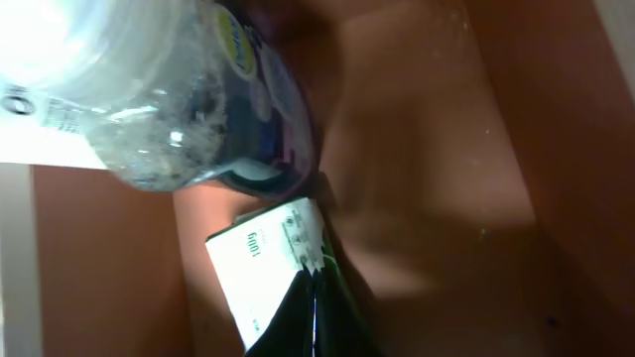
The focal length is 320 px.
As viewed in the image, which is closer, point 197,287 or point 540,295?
point 540,295

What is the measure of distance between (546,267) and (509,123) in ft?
0.21

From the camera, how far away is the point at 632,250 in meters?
0.09

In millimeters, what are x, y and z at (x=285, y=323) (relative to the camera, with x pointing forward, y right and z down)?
(62, -6, 29)

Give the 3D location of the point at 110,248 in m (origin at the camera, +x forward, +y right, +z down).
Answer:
(0.146, -0.093, 0.033)

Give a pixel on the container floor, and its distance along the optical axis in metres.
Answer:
(418, 149), 0.160 metres

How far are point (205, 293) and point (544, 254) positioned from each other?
172 mm

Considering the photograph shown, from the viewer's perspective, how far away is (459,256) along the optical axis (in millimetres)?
149

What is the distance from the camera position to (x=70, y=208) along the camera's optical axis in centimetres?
13.3

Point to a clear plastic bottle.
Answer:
[148,89]

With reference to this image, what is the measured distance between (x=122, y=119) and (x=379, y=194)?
0.12 metres

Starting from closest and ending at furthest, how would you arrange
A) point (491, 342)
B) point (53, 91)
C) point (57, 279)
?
point (53, 91)
point (57, 279)
point (491, 342)

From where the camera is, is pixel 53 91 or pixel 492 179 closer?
pixel 53 91

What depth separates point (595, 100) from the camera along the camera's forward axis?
8.4 cm

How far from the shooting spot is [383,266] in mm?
159

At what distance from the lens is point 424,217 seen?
15.6cm

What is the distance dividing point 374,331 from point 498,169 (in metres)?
0.10

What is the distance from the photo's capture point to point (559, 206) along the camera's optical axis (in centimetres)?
12.2

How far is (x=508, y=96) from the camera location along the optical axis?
14.0 cm
